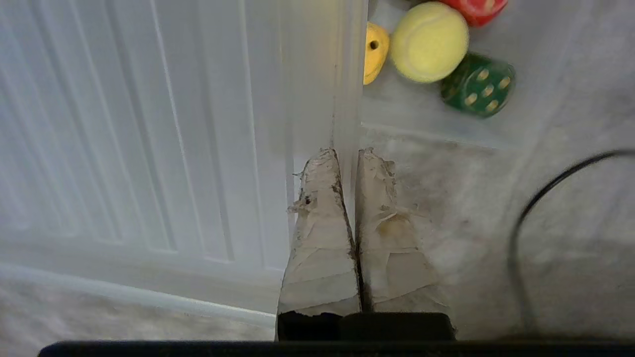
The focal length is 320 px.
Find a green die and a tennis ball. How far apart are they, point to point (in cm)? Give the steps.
Green die: pixel (476, 85), depth ≈ 29.7 cm
Tennis ball: pixel (429, 41), depth ≈ 27.7 cm
Offset across the image ≈ 6.1 cm
Depth offset = 29.7 - 27.7 = 2.0 cm
Distance = sqrt(offset across the image^2 + depth offset^2) = sqrt(6.1^2 + 2.0^2) = 6.4 cm
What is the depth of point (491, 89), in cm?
30.0
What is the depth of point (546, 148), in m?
0.372
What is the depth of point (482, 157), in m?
0.375
